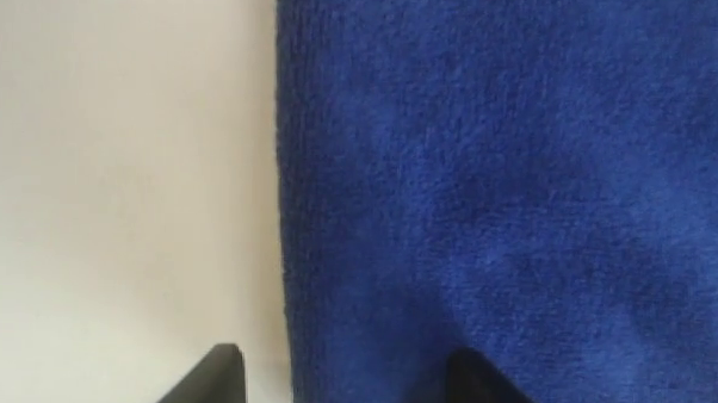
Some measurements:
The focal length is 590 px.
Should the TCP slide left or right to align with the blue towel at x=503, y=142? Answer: right
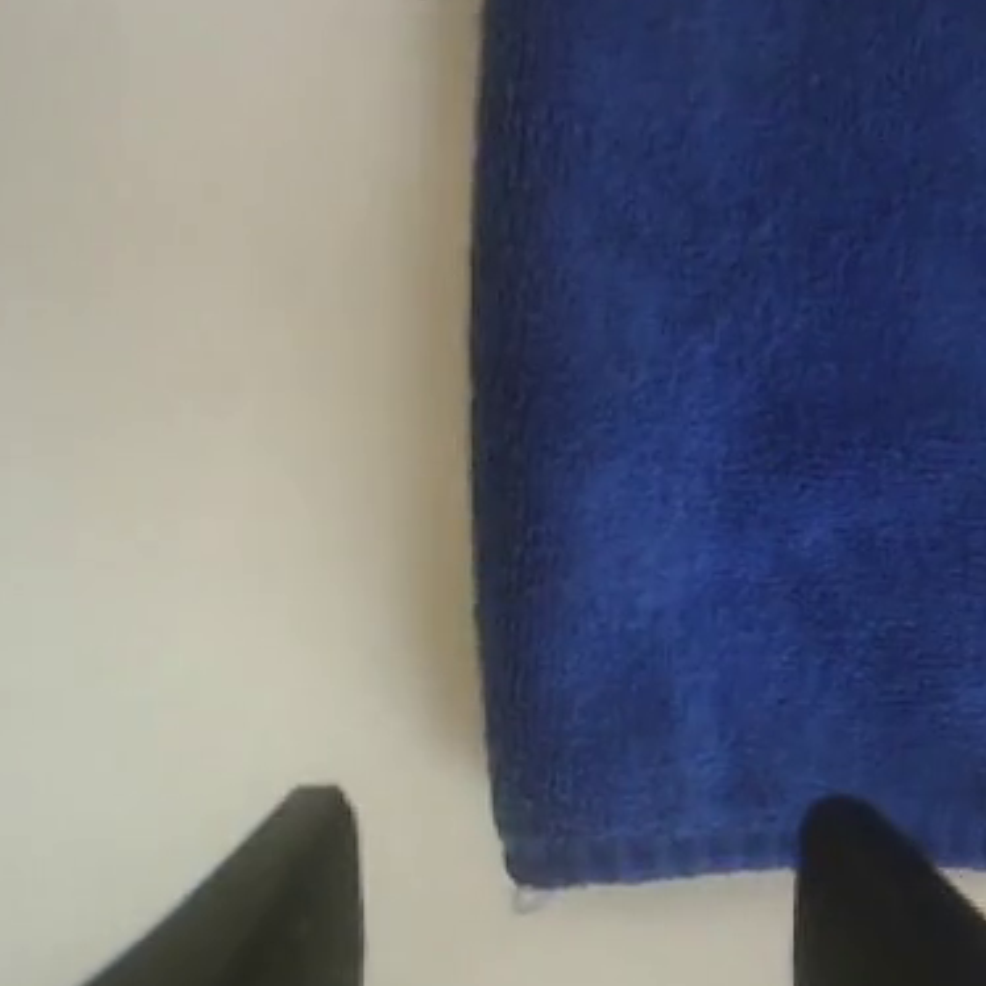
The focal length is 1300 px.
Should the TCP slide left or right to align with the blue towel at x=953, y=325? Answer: right
